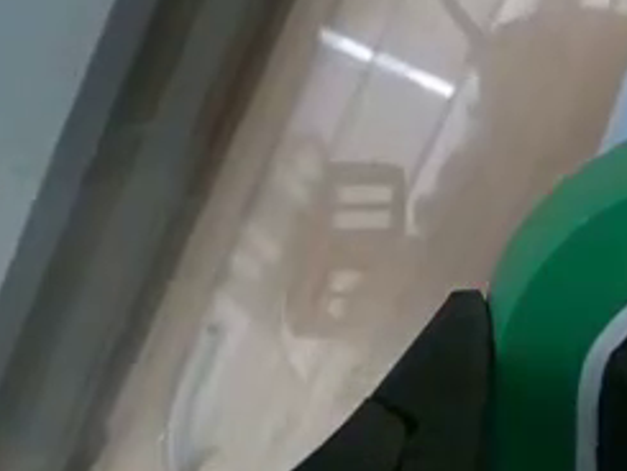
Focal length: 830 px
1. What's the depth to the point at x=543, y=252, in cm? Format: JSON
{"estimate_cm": 8.8}
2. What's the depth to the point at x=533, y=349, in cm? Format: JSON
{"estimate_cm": 8.7}
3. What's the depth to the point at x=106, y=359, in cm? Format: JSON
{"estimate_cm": 15.8}
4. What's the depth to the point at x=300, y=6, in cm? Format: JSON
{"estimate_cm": 13.9}
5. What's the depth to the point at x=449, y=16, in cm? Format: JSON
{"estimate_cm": 13.2}
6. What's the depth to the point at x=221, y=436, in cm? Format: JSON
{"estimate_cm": 15.6}
